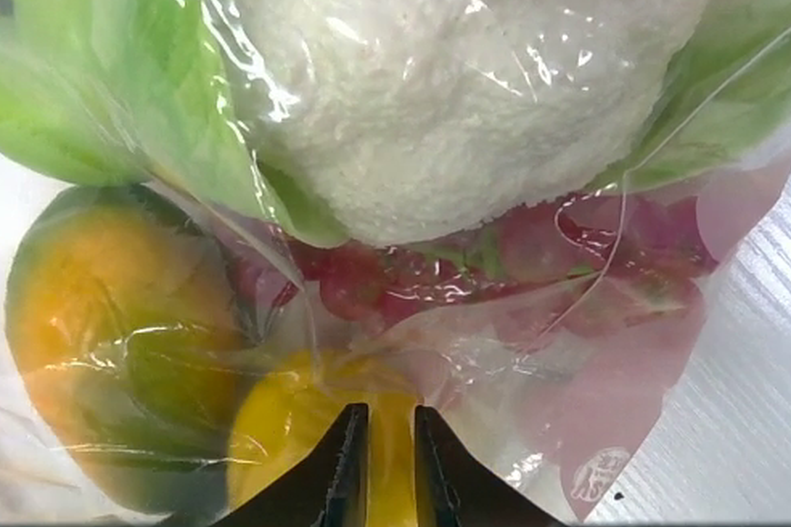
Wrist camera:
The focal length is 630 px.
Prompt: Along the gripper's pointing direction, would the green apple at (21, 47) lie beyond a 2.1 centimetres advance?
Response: yes

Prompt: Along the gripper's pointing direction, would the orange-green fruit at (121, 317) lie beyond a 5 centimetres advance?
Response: no

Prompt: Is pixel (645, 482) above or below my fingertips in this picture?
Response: below

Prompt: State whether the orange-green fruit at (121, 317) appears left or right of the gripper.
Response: left

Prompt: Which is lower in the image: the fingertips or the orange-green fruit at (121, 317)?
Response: the fingertips

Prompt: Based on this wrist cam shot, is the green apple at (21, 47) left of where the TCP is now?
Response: yes

